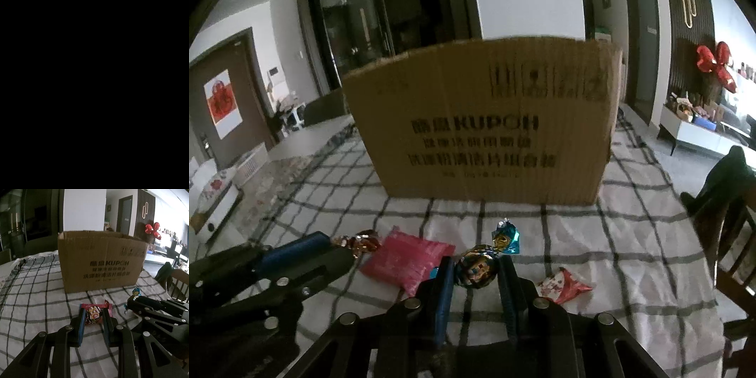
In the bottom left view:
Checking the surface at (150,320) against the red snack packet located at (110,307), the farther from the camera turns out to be the red snack packet located at (110,307).
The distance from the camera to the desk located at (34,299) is 0.214m.
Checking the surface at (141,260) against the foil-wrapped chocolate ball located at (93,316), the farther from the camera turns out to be the surface at (141,260).
